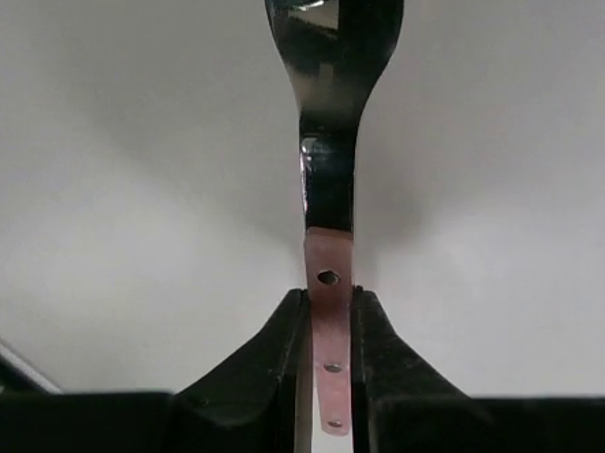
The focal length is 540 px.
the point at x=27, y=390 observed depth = 312 millimeters
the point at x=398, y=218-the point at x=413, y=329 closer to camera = the point at x=398, y=218
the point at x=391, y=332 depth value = 106 millimeters
